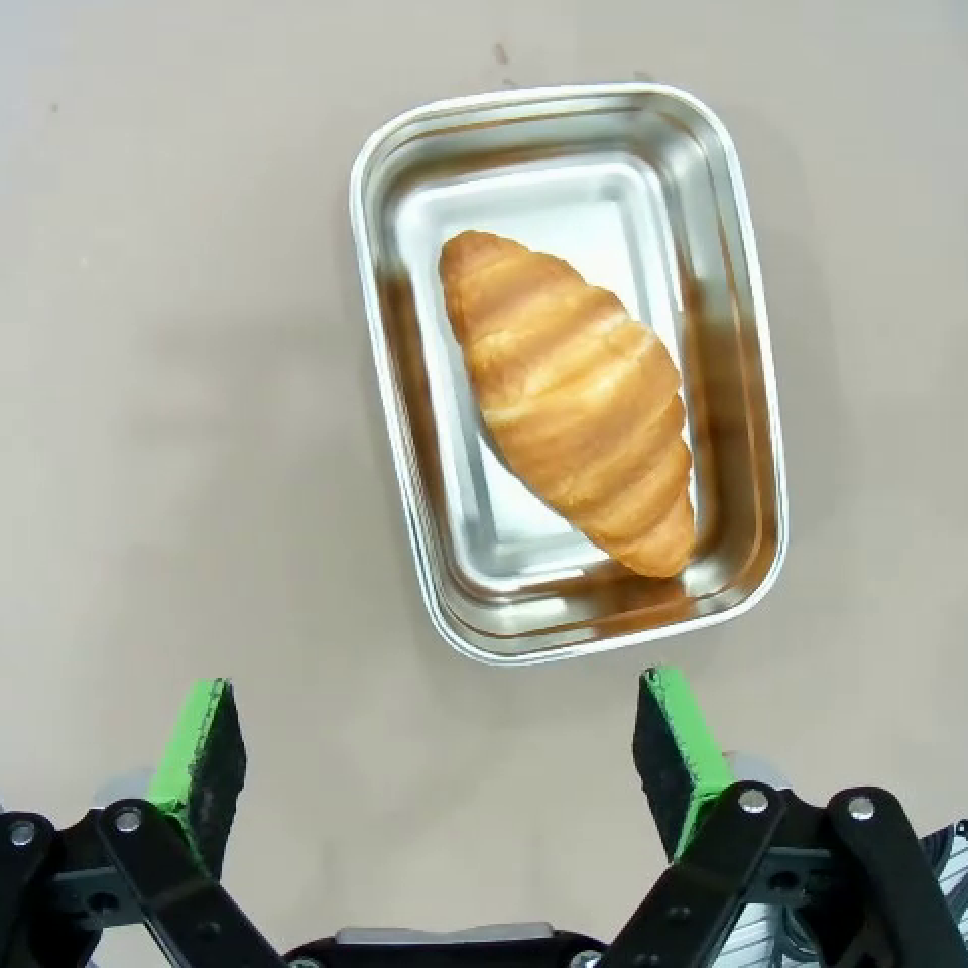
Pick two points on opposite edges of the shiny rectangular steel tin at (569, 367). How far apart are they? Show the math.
True size ≈ 14.0 cm
Endpoints: (383, 399), (767, 335)
Size in pixels = √((767 − 383)² + (399 − 335)²) = 389 px
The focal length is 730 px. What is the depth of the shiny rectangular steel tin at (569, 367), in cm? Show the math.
Distance = focal length × true size / size in pixels = 730 × 14.0 / 389 = 26.3 cm
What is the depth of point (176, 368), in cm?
27.6
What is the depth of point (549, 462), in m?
0.257
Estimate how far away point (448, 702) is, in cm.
30.9
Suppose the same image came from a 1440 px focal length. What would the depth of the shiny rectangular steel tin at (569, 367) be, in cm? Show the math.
Distance = focal length × true size / size in pixels = 1440 × 14.0 / 389 = 51.8 cm
